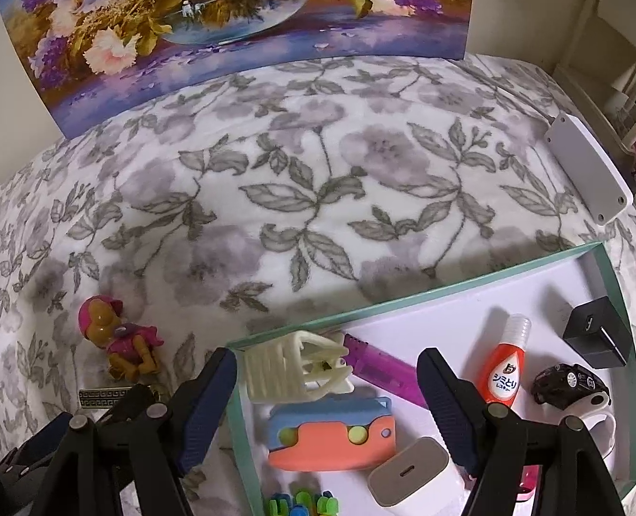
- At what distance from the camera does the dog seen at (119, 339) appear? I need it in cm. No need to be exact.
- 16 cm
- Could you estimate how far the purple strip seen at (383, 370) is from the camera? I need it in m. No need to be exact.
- 0.15 m
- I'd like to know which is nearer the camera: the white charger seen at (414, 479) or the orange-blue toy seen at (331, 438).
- The white charger
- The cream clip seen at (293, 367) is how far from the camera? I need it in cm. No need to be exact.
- 13 cm
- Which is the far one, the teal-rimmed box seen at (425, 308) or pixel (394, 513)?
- The teal-rimmed box seen at (425, 308)
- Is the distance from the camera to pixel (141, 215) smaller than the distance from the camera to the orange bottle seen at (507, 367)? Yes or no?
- No
